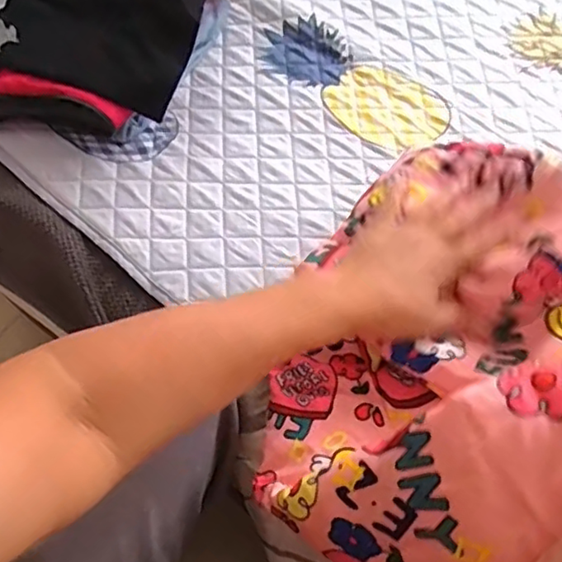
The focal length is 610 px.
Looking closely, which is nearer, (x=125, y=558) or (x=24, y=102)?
(x=125, y=558)

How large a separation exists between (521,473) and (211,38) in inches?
26.04

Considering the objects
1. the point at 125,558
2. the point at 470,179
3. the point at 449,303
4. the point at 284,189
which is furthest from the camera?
the point at 284,189

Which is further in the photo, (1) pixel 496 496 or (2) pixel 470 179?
(2) pixel 470 179

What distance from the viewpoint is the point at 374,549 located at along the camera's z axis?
1.204ft

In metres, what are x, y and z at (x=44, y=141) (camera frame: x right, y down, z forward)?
(-0.274, -0.160, 0.710)

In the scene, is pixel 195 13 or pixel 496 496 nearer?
pixel 496 496

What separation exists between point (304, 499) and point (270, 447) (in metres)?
0.107

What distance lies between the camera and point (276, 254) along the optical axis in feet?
2.115

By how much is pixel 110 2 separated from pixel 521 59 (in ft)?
1.630

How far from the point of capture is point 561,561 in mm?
290

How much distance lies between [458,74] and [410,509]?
60.6 centimetres

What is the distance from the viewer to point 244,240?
25.46 inches

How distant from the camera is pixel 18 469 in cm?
27.7

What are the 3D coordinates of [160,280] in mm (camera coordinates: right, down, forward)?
(-124, 0, 617)

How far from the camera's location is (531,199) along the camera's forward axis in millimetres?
511

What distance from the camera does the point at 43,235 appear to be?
0.644m

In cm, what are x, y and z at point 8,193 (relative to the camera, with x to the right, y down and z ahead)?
(-29.5, -9.3, 65.3)

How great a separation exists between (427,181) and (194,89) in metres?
0.337

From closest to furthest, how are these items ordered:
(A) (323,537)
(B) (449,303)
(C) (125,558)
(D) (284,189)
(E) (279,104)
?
(A) (323,537), (C) (125,558), (B) (449,303), (D) (284,189), (E) (279,104)

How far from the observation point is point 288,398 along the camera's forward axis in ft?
1.679

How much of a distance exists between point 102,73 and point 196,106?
0.114m

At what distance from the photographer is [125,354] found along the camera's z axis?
0.350 m
